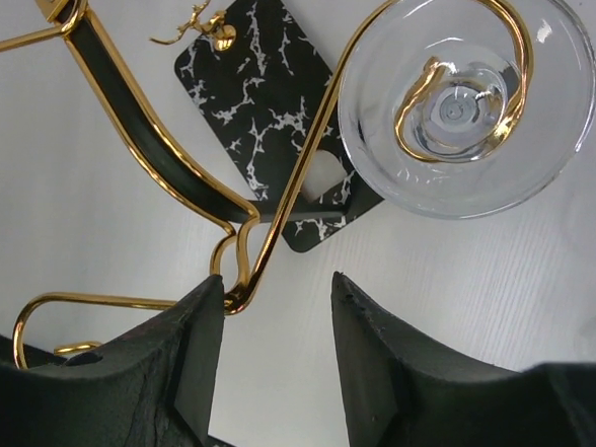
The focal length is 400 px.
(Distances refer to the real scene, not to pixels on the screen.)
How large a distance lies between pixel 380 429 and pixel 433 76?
0.334 feet

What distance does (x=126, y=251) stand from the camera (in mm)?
508

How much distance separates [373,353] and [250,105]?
38.3 cm

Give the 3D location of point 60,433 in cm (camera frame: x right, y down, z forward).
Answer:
(-2.7, 2.4, 4.3)

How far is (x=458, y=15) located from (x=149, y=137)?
0.403 feet

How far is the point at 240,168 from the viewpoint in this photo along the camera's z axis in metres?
0.436

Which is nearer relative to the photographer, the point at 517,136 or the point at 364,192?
the point at 517,136

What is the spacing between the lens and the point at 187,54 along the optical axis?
0.445 metres

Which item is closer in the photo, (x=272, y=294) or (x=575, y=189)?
(x=575, y=189)

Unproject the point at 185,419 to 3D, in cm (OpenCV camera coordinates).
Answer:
(-2.4, 4.3, 8.5)

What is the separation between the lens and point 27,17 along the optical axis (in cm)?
52.1

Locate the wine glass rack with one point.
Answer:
[248, 95]

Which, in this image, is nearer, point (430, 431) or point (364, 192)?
point (430, 431)

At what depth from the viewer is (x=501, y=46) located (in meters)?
0.115

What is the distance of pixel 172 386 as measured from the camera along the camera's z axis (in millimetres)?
75

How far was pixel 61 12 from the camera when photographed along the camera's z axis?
0.178 metres

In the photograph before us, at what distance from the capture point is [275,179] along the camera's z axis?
0.426m

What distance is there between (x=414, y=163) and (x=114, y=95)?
12.9 cm
